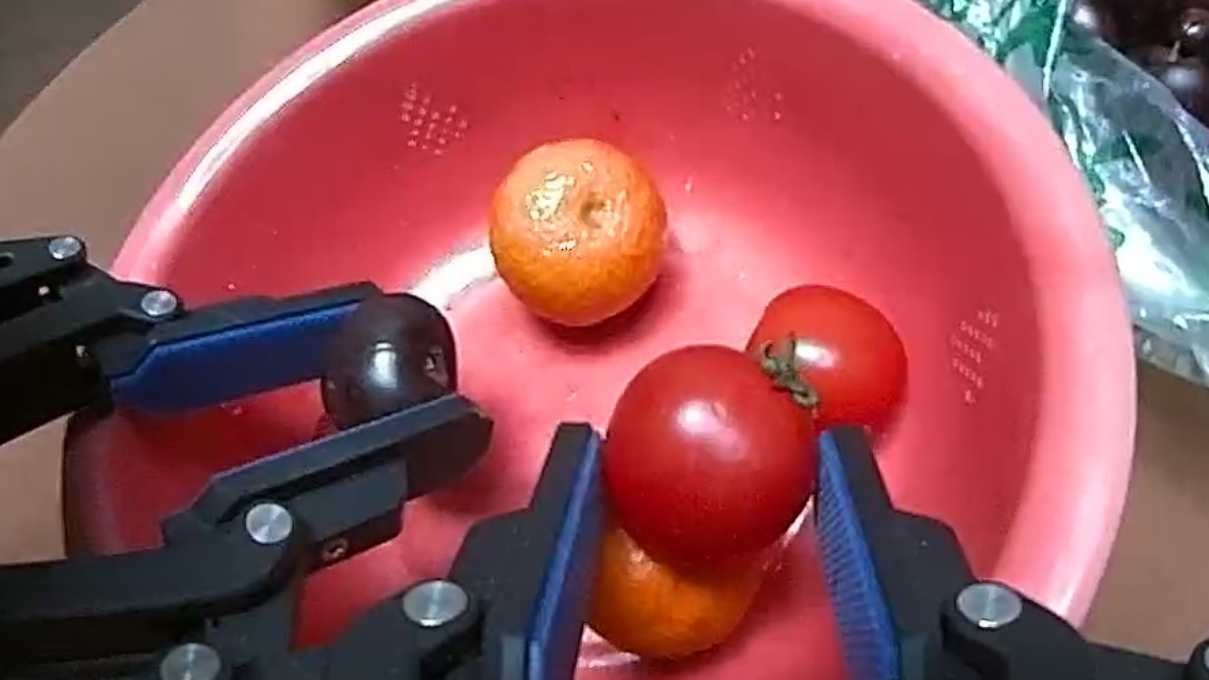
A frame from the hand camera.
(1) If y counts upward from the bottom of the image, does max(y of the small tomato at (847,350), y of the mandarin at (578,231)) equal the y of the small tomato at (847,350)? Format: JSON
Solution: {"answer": "no"}
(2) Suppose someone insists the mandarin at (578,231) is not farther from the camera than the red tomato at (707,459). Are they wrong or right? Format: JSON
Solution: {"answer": "wrong"}
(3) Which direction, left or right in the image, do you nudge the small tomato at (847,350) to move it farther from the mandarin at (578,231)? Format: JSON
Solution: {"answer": "right"}
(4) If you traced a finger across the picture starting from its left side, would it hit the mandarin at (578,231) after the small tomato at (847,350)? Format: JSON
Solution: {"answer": "no"}
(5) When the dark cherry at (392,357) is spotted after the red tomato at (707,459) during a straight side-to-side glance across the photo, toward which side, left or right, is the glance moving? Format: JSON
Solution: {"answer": "left"}
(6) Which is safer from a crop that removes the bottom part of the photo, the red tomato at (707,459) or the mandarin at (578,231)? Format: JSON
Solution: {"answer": "the mandarin"}
